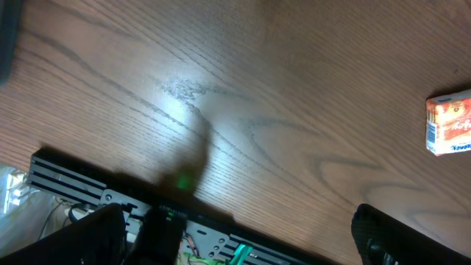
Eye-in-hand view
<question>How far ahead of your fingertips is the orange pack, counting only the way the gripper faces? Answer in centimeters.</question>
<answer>19.0</answer>
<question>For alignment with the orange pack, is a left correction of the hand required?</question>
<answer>no</answer>
